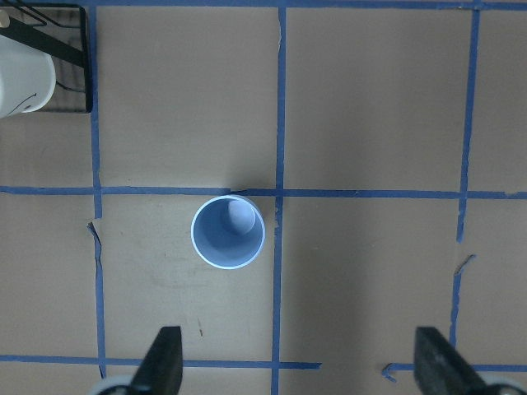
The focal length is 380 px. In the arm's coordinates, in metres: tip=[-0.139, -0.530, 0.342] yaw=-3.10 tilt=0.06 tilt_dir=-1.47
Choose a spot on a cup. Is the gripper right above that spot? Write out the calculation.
Cup: pixel (227, 230)
Going straight down, the gripper lands at: (278, 228)
Error right in the picture ≈ -0.067 m
Error up in the picture ≈ -0.001 m
Picture right, in the arm's axes = (cos(yaw), sin(yaw)) = (cos(-3.10), sin(-3.10)) = (-0.999, -0.042)
Picture up, in the arm's axes = (-sin(yaw), cos(yaw)) = (0.042, -0.999)
Move = error right × picture right + error up × picture up = -0.067 × (-0.999, -0.042) + (-0.001) × (0.042, -0.999) = (0.067, 0.004) m
Goal = tip + move = (-0.139, -0.530) + (0.067, 0.004) = (-0.072, -0.526) m
Distance to move = √(0.067² + 0.004²) = 0.067 m
Lined up (within 0.02 m)? 0.067 ≥ 0.02, so no
